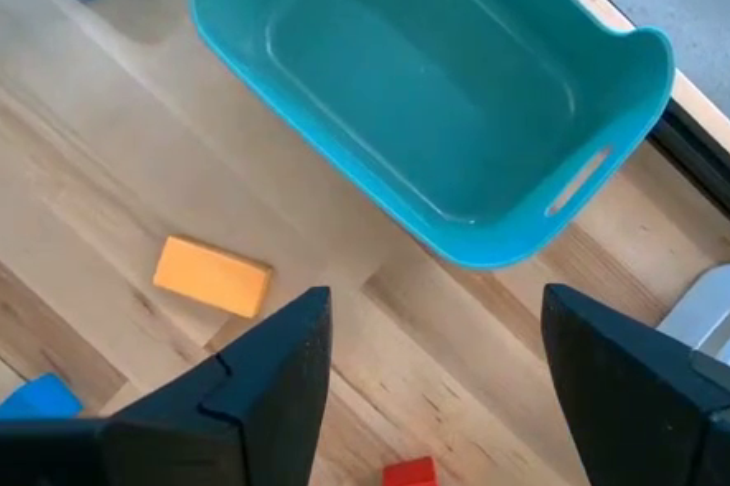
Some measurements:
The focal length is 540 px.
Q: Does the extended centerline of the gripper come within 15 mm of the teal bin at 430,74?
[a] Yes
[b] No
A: b
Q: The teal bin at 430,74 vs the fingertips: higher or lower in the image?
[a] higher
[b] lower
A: a
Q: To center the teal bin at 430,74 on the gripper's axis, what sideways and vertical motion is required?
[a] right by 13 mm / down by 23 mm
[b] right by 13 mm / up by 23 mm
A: b
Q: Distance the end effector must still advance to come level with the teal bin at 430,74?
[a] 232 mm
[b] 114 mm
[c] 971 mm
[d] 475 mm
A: a
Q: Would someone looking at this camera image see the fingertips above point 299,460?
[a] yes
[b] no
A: a
